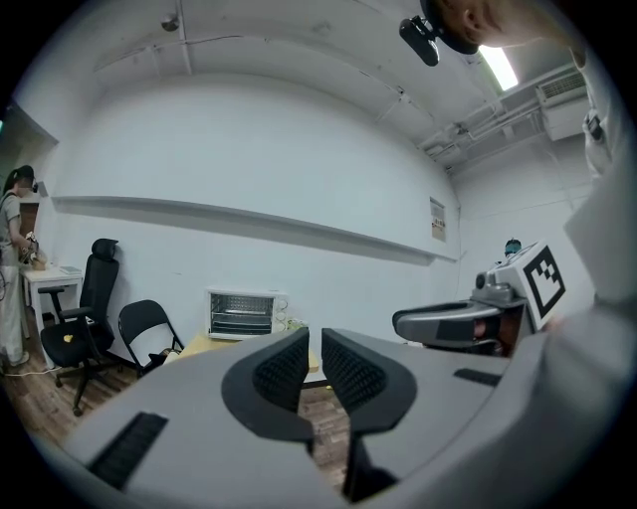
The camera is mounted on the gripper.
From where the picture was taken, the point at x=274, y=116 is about 105.5 cm away.
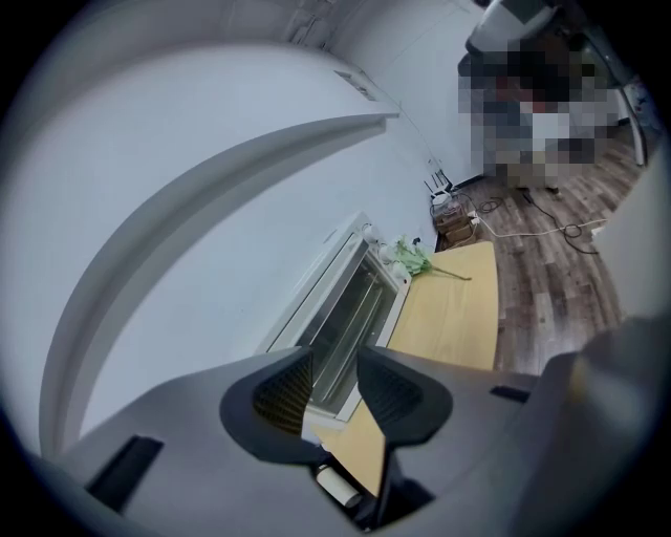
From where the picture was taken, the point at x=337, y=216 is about 87.2 cm away.
